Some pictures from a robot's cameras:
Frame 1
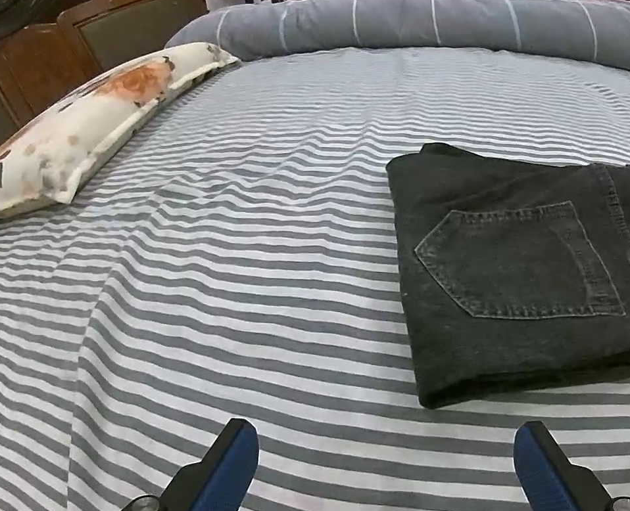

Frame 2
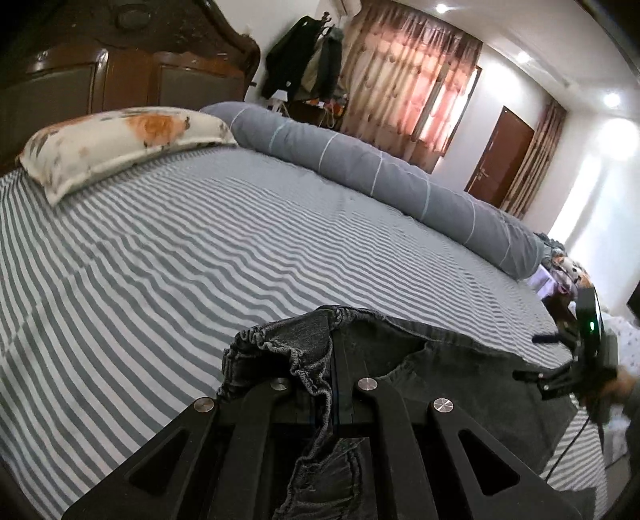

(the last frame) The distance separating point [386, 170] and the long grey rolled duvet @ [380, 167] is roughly 2.1 centimetres.
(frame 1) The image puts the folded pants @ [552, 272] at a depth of 23.9 centimetres.
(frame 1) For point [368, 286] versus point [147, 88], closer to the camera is point [368, 286].
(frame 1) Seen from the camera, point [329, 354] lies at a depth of 25.0 centimetres.
